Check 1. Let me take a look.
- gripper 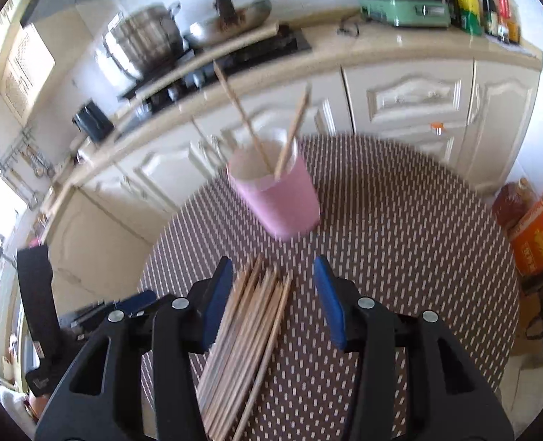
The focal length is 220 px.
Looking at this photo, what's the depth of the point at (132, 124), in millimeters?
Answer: 689 millimetres
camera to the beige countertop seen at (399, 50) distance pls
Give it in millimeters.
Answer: 322 millimetres
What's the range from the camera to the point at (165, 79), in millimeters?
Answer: 535 millimetres
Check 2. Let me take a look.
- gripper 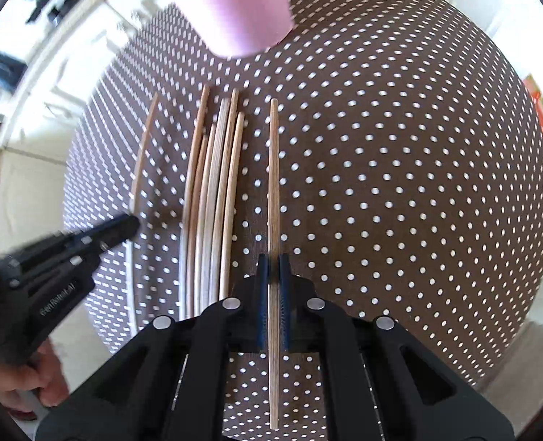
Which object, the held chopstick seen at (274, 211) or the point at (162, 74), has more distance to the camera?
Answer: the point at (162, 74)
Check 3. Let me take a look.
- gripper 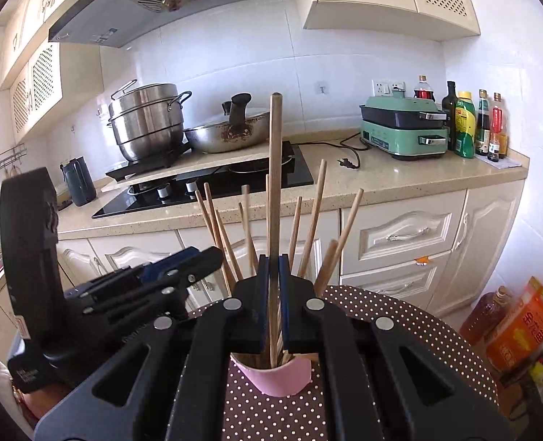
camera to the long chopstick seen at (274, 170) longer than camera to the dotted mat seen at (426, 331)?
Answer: no
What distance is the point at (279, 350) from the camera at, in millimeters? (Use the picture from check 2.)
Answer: 121 millimetres
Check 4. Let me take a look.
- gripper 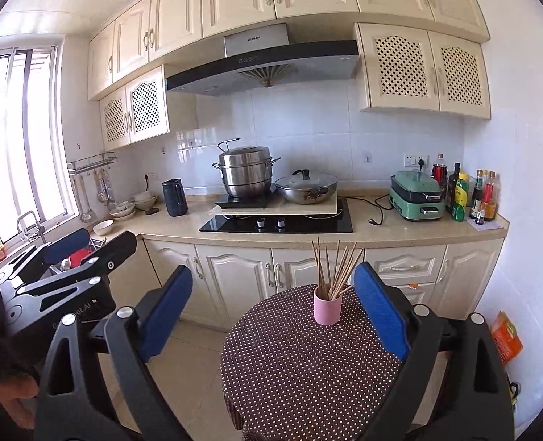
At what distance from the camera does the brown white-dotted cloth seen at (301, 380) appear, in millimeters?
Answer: 442 millimetres
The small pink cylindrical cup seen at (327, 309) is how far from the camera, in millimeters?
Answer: 571 millimetres
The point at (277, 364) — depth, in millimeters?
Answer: 497 millimetres
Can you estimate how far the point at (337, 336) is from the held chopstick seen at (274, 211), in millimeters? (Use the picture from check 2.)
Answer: 73 millimetres
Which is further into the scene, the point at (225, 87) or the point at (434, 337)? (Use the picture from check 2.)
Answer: the point at (225, 87)
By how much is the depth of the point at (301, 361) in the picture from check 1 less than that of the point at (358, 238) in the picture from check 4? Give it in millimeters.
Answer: 668 millimetres
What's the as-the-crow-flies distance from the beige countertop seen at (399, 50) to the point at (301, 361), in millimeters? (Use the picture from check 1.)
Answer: 588 millimetres
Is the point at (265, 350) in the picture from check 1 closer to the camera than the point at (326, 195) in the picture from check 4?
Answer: yes
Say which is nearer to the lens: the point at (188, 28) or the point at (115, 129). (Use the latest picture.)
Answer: the point at (188, 28)
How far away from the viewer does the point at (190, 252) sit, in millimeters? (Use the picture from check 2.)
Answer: 134 millimetres
